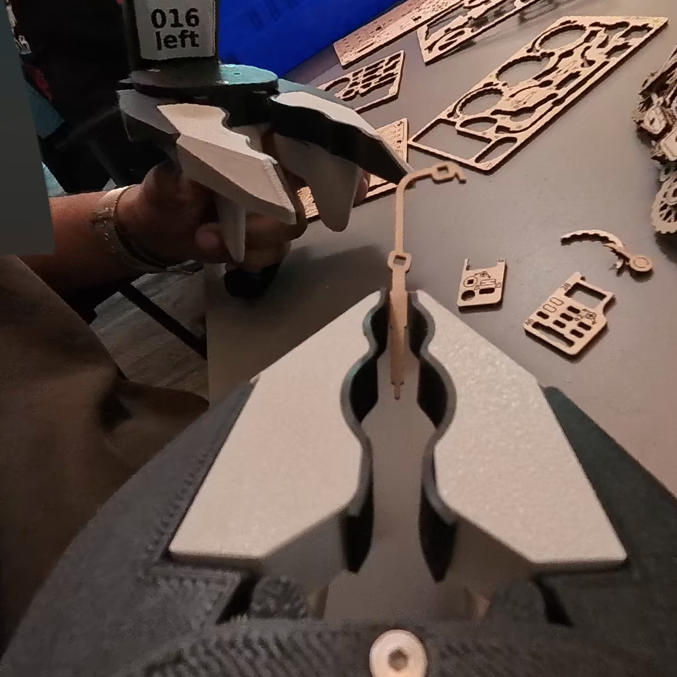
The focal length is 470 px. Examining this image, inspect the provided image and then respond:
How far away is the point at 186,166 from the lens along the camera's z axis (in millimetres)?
198

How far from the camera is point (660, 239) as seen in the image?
0.621 ft

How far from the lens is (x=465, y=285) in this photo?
228mm

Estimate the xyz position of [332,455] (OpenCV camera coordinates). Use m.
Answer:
(0.000, 0.020, 0.080)

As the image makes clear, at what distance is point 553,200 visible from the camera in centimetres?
23.7

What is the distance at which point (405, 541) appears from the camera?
0.560 feet

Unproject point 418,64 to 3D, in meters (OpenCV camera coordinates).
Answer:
(0.078, -0.250, 0.422)

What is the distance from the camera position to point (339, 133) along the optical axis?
0.698 ft

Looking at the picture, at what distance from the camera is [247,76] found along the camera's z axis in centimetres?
25.8

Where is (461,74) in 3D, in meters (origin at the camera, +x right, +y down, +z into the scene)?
(0.105, -0.217, 0.374)

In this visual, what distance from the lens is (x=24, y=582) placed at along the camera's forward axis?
0.686 feet

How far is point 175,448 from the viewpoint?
0.085 meters
